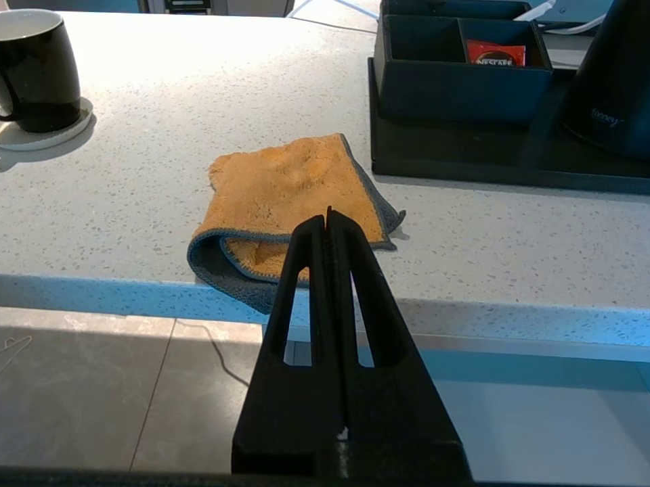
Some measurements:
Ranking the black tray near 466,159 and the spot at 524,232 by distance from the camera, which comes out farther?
My answer is the black tray near 466,159.

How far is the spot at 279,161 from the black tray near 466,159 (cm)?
Around 17.6 cm.

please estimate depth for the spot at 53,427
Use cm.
The camera is 104.8 cm from the spot at 53,427.

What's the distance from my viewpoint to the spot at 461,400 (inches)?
Depth: 46.4 in.

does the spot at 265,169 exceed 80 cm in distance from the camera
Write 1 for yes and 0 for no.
0

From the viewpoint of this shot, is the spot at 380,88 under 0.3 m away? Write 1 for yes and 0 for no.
0

